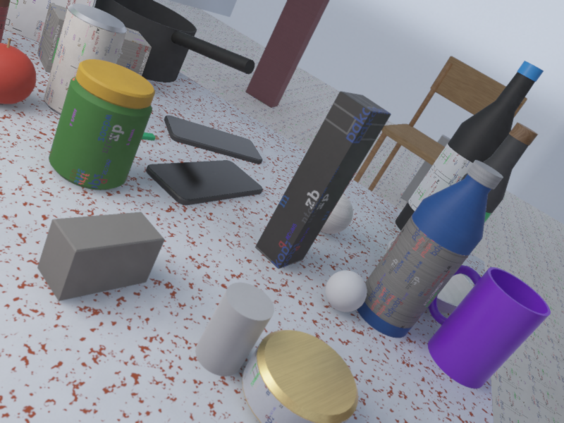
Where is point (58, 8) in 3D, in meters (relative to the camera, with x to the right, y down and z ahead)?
(-0.306, -0.278, 0.674)

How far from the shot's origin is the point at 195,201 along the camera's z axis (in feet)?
1.826

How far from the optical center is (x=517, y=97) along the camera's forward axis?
69.5 cm

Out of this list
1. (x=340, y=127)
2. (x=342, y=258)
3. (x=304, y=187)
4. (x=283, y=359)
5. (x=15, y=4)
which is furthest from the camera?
(x=15, y=4)

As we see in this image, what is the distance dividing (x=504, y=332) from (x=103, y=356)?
36.5 centimetres

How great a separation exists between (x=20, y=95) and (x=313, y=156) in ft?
1.078

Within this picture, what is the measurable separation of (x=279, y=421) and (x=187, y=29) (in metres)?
0.766

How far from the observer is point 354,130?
45.8 centimetres

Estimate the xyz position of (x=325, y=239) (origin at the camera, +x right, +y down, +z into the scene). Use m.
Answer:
(0.056, 0.036, 0.641)

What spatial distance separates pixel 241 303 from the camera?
35.2 centimetres

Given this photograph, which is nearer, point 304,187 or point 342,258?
point 304,187

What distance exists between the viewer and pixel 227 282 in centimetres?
46.8

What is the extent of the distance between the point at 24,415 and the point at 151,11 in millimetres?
817

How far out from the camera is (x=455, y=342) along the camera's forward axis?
0.502 metres

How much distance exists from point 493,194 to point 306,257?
0.893ft

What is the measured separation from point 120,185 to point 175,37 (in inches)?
15.35

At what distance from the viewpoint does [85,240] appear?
35.0 centimetres

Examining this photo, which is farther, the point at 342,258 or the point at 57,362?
the point at 342,258

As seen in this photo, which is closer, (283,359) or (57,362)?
(57,362)

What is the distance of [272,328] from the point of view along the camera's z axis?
44.3cm

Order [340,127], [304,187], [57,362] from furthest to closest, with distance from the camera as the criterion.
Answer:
1. [304,187]
2. [340,127]
3. [57,362]

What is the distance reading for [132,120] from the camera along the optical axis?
18.21 inches

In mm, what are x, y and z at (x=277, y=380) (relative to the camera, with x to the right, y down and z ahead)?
(-3, 117, 342)
